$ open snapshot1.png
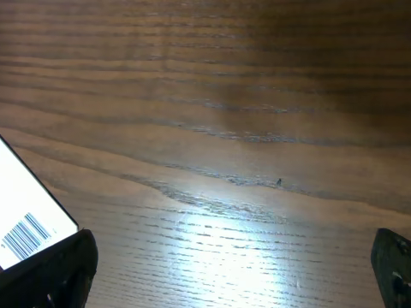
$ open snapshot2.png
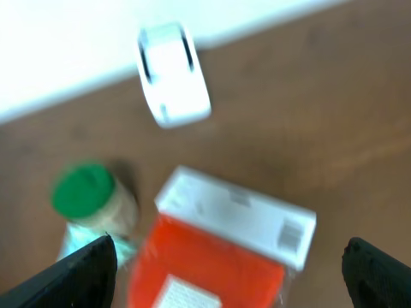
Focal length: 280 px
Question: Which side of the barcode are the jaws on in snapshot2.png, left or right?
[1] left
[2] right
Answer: [1] left

